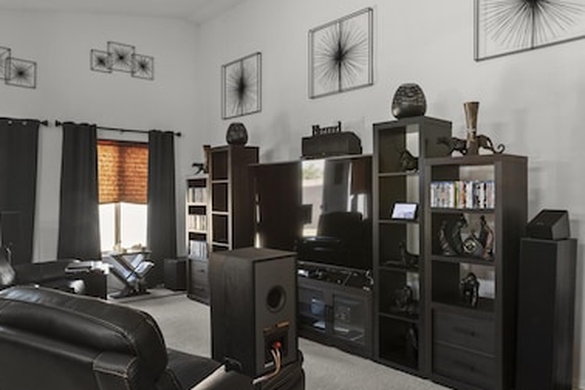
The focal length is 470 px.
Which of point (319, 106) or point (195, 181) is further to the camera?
point (195, 181)

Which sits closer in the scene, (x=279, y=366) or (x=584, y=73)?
(x=279, y=366)

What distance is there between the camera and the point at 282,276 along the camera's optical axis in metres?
1.58

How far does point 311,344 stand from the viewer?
4.11 m

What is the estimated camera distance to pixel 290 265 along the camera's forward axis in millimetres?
1617

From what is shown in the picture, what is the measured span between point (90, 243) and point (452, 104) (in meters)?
4.38

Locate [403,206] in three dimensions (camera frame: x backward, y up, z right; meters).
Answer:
(-3.55, -0.09, 0.82)

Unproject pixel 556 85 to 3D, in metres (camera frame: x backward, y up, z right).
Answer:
(-3.25, 0.74, 1.78)

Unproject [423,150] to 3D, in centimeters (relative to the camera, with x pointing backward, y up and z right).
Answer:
(-340, 31, 93)

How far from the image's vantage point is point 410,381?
3306 millimetres

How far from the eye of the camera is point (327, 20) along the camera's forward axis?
4849 mm

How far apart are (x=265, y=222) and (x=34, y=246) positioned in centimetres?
284

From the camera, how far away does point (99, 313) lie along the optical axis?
1.38m

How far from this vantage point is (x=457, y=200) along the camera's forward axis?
3.19 metres

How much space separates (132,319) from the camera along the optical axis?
1344mm

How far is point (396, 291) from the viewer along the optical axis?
3.64 metres

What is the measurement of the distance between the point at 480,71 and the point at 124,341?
3298 millimetres

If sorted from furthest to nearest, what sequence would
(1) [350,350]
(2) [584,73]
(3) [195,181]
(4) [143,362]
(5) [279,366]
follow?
1. (3) [195,181]
2. (1) [350,350]
3. (2) [584,73]
4. (5) [279,366]
5. (4) [143,362]

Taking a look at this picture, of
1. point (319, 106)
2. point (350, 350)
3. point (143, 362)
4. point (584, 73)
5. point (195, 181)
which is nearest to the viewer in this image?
point (143, 362)

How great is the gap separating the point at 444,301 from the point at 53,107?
4.94 meters

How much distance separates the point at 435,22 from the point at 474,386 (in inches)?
110

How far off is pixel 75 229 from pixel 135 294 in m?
1.08

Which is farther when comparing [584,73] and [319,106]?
[319,106]
